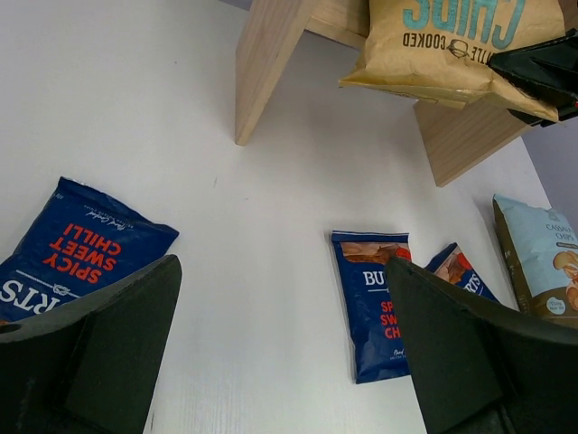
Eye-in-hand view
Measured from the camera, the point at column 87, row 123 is 42.8 cm away.
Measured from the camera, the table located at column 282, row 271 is 45.0 cm away.
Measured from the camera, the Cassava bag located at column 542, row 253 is 58.7 cm away.
